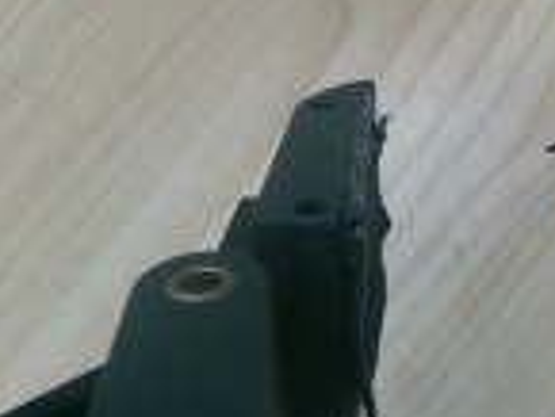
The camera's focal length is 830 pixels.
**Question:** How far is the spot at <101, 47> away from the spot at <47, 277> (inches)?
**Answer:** Somewhere around 2.4 in.

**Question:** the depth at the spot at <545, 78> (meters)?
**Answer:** Depth: 0.174 m.

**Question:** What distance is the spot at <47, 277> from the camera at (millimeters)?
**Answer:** Estimated at 209 mm.

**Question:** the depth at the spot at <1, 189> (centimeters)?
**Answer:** Maybe 22.5 cm.

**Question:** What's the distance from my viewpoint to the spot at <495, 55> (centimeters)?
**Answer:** That's 18.1 cm.

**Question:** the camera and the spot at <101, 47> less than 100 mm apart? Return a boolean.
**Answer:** false

